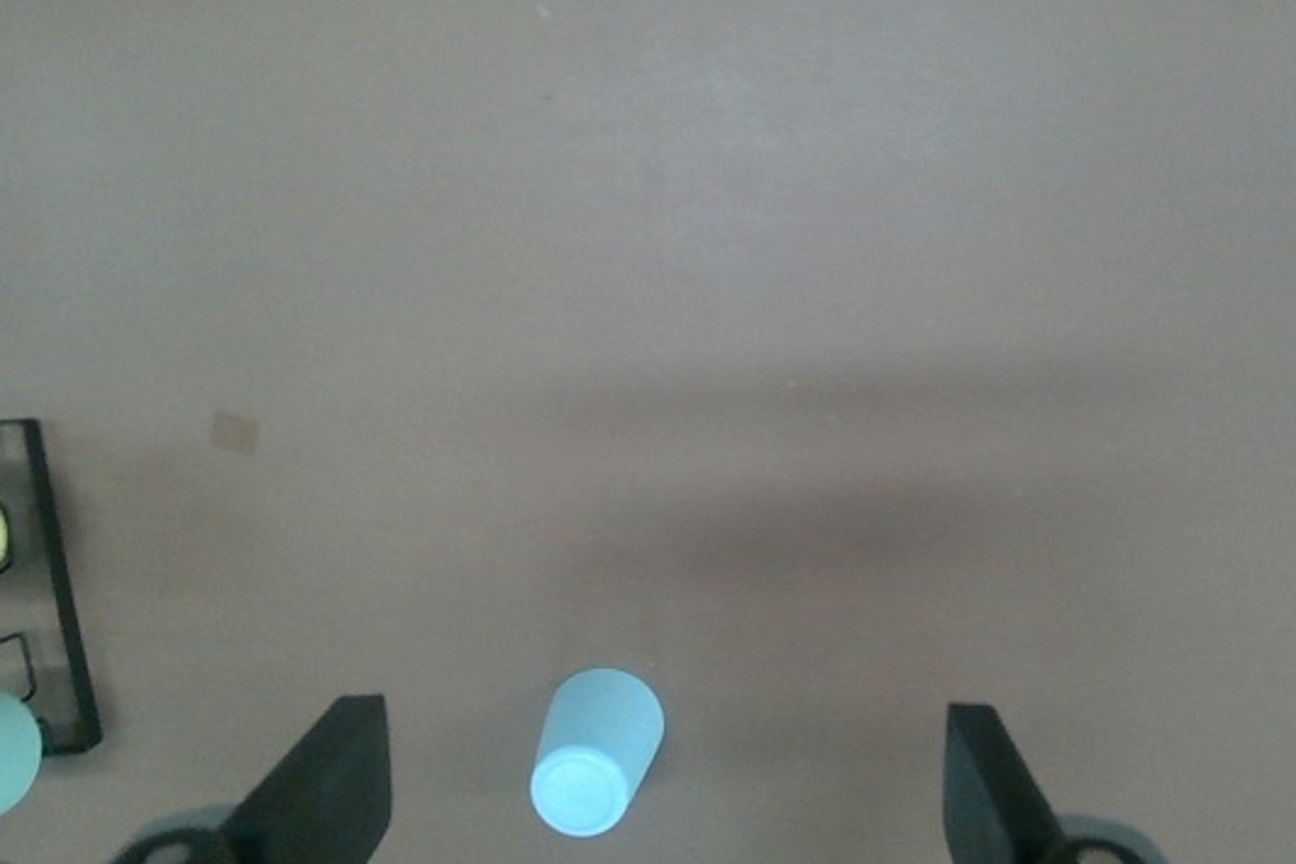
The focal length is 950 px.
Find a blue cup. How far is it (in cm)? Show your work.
Location: (604, 721)
Edges: (553, 826), (629, 675)
Size in the image = sqrt((629 - 553)^2 + (826 - 675)^2) = 169 px
True size ≈ 10.0 cm
Distance = focal length * true size / size in the image = 950 * 10.0 / 169 = 56.2 cm
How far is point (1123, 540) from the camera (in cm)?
58.3
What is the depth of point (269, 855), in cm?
11.4
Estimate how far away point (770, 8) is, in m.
0.545
